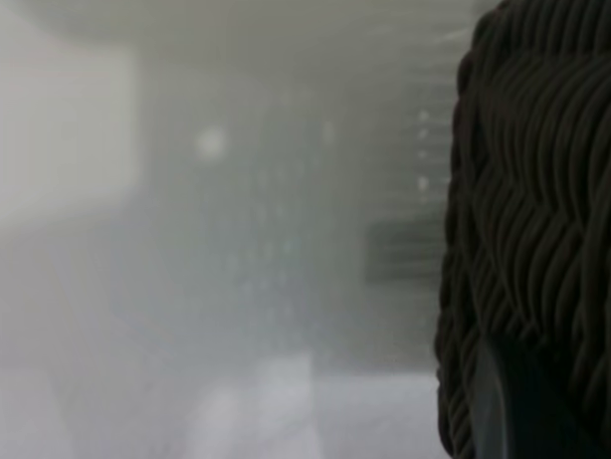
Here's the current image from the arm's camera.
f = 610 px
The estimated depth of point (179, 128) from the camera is 183 millimeters.
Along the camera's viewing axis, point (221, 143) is 186 millimeters out.
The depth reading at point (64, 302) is 187 millimeters.
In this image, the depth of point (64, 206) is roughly 181 millimeters.
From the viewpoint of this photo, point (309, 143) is 192 millimeters away.
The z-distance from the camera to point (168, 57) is 177 millimeters.
